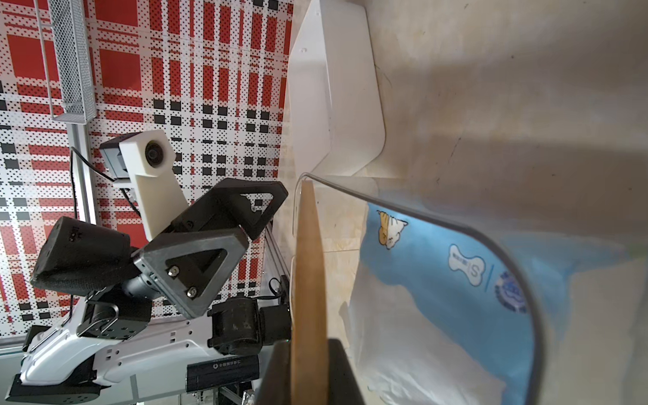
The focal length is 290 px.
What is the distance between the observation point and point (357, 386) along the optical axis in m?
0.07

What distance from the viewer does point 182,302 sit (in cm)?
22.2

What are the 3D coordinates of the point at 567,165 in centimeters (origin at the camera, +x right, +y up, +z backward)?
(12.7, 1.8, -16.0)

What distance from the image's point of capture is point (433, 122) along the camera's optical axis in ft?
0.80

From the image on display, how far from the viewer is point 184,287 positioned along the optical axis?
0.726 feet

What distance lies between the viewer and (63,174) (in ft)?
1.96

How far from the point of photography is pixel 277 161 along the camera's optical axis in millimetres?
777

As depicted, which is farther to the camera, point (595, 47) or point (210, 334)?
point (210, 334)

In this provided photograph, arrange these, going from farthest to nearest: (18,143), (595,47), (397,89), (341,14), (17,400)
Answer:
(18,143)
(17,400)
(341,14)
(397,89)
(595,47)

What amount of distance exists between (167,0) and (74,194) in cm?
43.6

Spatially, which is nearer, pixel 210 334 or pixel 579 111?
pixel 579 111

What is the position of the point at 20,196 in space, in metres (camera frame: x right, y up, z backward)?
(-0.658, 0.012, -0.580)

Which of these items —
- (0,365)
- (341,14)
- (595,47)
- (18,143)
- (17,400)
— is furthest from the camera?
(0,365)

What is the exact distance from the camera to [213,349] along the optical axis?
0.46 meters

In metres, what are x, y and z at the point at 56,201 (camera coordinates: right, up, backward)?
(-0.603, 0.002, -0.609)

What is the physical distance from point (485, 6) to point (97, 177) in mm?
762

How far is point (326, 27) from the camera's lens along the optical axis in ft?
0.99

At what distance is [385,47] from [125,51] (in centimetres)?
55.4

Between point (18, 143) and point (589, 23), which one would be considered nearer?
point (589, 23)

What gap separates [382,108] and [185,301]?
253mm

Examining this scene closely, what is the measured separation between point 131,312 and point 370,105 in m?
0.33

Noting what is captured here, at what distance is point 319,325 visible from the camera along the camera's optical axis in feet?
0.26

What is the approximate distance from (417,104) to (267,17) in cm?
53.3
